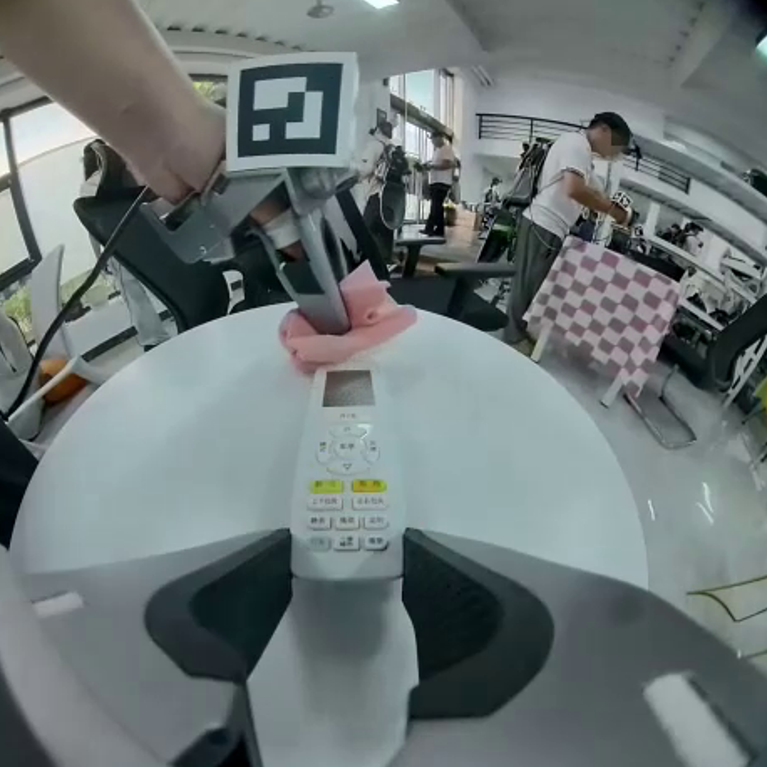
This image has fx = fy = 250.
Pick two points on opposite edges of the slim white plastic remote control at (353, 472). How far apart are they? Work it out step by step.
Actual span ≈ 4.8 cm
Edges: (297, 472), (399, 472)
Span in the image = 399 - 297 = 102 px
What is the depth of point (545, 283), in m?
1.052
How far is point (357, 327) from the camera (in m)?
0.201
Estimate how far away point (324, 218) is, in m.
0.155
